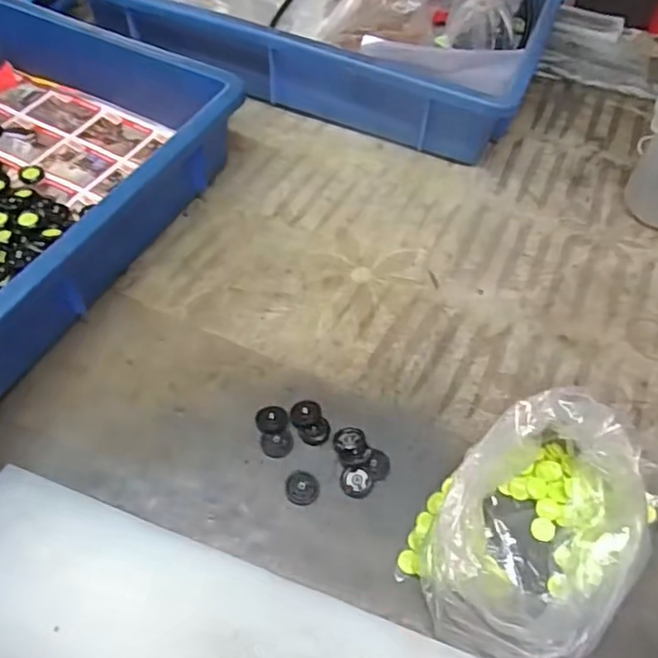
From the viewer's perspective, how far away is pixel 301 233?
0.483m

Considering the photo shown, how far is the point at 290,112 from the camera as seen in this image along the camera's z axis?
0.562 m

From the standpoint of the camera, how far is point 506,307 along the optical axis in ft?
1.475

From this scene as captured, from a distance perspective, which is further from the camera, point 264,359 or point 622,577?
point 264,359

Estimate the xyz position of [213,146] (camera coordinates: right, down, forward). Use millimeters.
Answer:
(-90, -143, 466)

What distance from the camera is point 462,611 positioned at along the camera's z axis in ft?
0.992

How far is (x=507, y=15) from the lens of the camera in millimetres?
572

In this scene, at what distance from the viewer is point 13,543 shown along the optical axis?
31.9 cm

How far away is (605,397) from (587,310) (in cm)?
7.3

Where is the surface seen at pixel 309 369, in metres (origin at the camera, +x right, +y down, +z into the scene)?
(-0.013, 0.027, 0.409)

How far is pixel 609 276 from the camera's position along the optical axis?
1.545 ft

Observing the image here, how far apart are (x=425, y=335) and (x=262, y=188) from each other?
192 mm

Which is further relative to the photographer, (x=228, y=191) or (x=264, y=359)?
(x=228, y=191)

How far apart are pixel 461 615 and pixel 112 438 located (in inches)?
8.84

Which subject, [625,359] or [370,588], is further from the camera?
[625,359]

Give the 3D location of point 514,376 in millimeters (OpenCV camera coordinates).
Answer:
(129, 33, 415)

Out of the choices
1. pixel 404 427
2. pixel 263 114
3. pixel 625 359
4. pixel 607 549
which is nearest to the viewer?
pixel 607 549

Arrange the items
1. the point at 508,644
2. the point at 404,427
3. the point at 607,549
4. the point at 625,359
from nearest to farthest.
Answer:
1. the point at 508,644
2. the point at 607,549
3. the point at 404,427
4. the point at 625,359

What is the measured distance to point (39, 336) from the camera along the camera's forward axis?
37.9 cm

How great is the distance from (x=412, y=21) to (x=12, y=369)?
48.9cm

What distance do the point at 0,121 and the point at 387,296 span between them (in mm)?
372

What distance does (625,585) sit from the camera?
1.051ft

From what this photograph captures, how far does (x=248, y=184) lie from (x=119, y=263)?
0.138 metres
